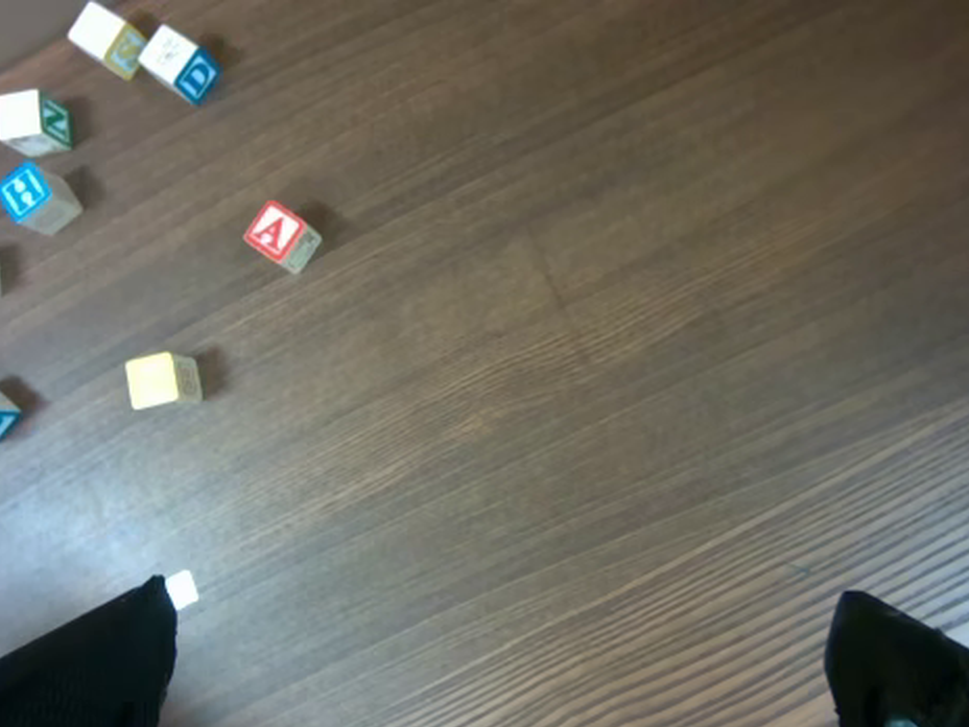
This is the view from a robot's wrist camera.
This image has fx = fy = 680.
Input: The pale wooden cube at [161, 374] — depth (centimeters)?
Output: Maybe 41.1 cm.
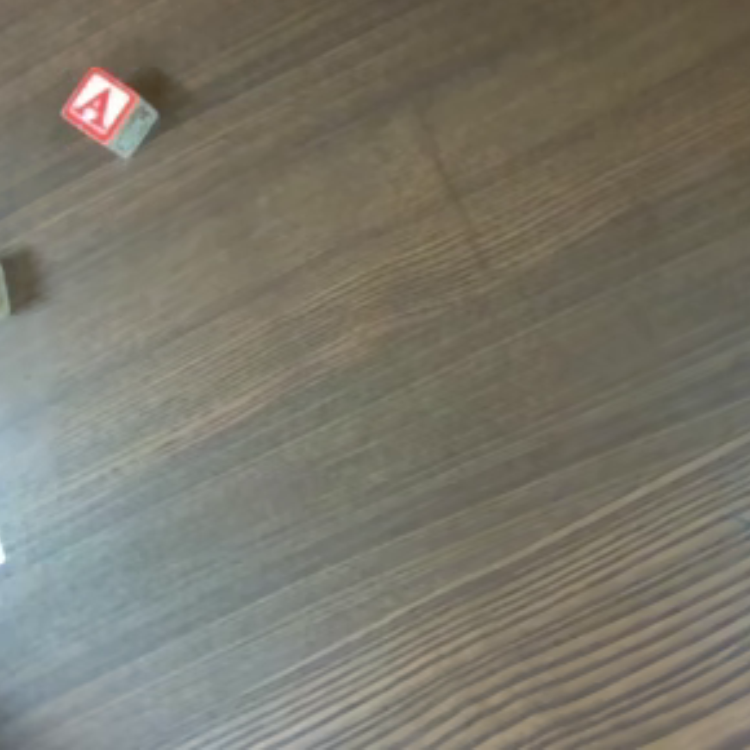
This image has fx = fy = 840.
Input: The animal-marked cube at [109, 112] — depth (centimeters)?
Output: Maybe 41.4 cm.
